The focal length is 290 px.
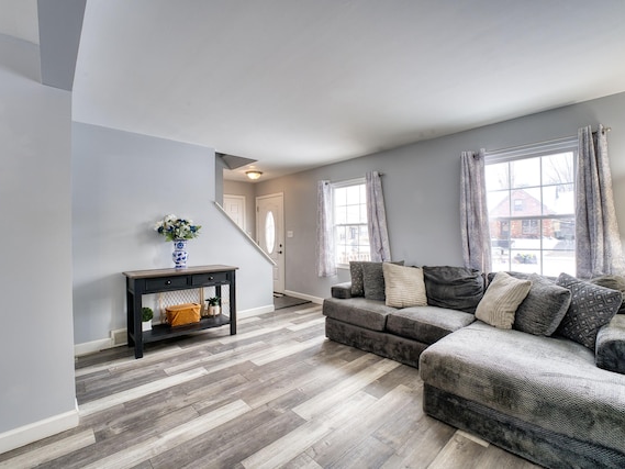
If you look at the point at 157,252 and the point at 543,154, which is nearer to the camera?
the point at 543,154

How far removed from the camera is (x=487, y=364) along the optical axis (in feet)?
5.95

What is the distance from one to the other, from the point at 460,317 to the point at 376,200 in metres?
1.97

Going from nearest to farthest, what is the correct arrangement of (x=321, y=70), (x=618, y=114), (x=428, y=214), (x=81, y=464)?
(x=81, y=464) < (x=321, y=70) < (x=618, y=114) < (x=428, y=214)

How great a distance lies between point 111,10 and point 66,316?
72.3 inches

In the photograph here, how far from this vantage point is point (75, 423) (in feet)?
6.24

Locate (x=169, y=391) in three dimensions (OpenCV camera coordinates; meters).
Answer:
(-1.14, 1.25, 2.33)

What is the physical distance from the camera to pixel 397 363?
282cm

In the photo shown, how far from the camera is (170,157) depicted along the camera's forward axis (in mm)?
3706

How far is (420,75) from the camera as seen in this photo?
2202 mm

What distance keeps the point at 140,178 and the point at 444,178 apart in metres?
3.66

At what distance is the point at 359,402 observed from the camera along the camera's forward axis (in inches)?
85.1

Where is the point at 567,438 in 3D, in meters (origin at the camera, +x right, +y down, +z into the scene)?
(1.31, 1.05, 1.51)

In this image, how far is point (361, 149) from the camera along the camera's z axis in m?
4.19

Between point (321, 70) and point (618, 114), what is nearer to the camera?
point (321, 70)

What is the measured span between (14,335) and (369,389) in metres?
2.40

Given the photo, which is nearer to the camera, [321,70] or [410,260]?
[321,70]

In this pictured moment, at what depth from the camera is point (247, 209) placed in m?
6.51

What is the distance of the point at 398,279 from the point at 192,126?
2834 mm

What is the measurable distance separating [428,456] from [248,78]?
2.76 metres

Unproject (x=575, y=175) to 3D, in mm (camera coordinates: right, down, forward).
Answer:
(2460, -556, 2745)

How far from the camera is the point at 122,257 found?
132 inches

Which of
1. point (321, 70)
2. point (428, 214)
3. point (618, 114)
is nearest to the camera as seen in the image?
point (321, 70)
